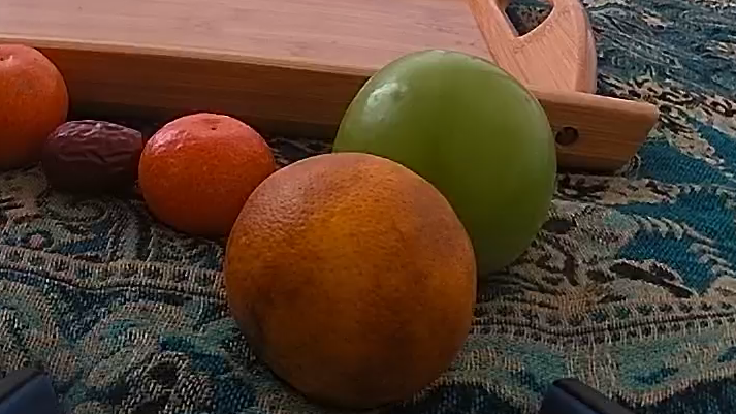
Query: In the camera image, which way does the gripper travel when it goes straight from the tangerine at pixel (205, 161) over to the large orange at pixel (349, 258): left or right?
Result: right
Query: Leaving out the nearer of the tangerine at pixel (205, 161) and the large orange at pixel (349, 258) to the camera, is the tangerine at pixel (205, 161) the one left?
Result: yes
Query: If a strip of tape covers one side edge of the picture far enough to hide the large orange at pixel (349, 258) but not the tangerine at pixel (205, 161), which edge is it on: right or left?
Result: right
